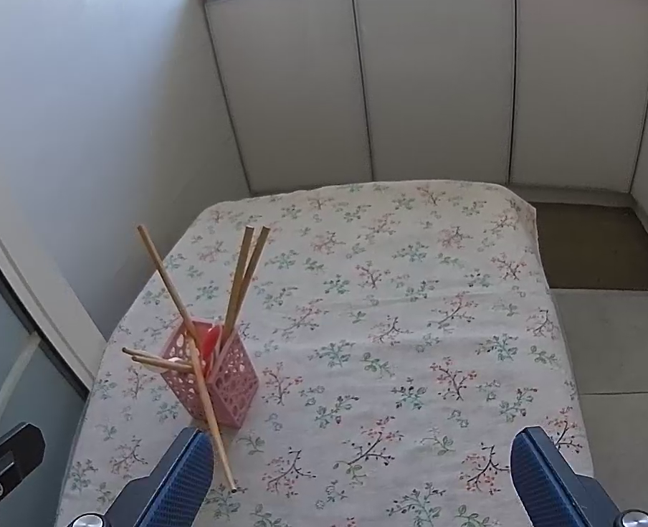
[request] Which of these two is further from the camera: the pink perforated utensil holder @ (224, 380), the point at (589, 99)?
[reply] point at (589, 99)
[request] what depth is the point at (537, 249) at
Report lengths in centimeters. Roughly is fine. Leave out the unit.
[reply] 65
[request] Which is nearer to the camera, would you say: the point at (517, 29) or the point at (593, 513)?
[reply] point at (593, 513)
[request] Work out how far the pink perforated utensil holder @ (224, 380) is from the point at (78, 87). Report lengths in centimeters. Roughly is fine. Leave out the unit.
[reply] 60
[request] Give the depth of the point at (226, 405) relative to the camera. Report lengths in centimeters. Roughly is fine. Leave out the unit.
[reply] 44
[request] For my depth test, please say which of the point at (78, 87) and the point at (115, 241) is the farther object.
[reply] point at (115, 241)
